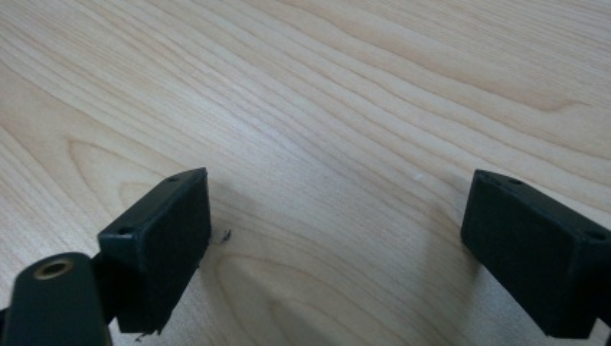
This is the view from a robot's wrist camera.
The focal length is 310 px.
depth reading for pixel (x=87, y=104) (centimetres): 13
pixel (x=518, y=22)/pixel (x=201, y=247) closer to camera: pixel (x=201, y=247)
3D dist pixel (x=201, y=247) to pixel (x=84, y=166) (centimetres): 6
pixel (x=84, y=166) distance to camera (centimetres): 11
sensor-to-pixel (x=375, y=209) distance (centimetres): 11
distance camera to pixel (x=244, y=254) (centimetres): 10
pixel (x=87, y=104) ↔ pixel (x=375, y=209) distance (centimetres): 12
